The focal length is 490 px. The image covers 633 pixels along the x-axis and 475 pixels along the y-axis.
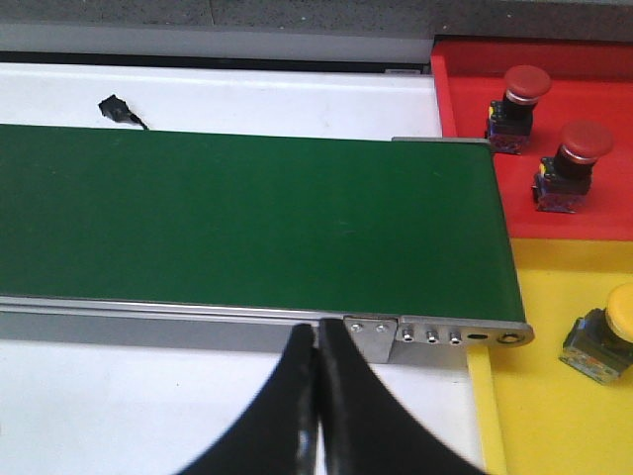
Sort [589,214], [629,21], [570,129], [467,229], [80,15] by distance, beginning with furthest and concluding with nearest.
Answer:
[80,15], [629,21], [589,214], [570,129], [467,229]

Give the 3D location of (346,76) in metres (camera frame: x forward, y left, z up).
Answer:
(0.537, -0.037, 0.164)

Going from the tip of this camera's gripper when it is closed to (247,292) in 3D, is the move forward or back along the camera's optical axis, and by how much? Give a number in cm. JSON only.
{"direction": "forward", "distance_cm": 18.7}

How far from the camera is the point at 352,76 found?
537 millimetres

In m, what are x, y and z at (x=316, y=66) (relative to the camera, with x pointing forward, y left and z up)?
(0.545, -0.004, 0.178)

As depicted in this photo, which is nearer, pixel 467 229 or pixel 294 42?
pixel 467 229

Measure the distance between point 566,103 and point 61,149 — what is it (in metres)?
0.474

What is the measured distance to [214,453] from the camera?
0.067 meters

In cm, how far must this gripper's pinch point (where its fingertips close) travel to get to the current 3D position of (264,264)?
20.2

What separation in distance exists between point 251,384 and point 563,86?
1.440 feet

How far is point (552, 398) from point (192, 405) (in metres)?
0.243

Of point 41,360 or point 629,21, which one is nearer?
point 41,360

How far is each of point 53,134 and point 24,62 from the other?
0.787ft

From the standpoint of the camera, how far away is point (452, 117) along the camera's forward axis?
45.3cm

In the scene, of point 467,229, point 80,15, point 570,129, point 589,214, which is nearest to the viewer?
point 467,229

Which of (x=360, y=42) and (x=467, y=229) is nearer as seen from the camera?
(x=467, y=229)

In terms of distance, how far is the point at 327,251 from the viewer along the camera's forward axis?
0.322 meters

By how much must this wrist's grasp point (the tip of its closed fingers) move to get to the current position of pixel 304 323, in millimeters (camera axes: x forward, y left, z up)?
(183, 9, -28)

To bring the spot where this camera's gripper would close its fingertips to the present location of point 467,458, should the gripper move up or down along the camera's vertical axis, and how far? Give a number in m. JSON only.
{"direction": "down", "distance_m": 0.115}

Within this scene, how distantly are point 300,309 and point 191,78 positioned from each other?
0.344m

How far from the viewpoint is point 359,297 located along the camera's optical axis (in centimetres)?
30.1

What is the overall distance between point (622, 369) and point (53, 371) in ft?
1.251

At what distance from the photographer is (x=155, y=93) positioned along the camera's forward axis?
524mm

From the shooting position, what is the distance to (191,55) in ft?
1.791

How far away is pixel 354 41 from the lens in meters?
0.516

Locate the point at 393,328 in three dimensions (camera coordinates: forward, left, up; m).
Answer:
(0.298, -0.049, -0.062)

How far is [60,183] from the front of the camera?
1.169 feet
